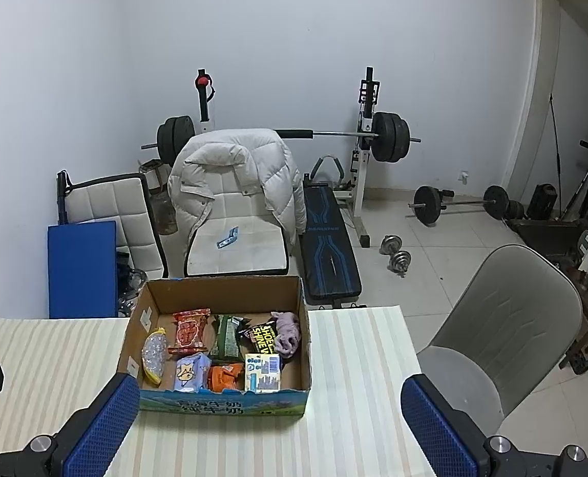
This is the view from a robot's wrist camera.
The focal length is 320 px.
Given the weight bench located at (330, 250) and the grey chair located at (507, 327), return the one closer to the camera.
grey chair
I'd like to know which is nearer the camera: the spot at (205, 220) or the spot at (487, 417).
spot at (487, 417)
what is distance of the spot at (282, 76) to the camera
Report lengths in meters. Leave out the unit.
1.81
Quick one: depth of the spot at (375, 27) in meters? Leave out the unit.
1.64
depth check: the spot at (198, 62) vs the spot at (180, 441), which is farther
spot at (198, 62)
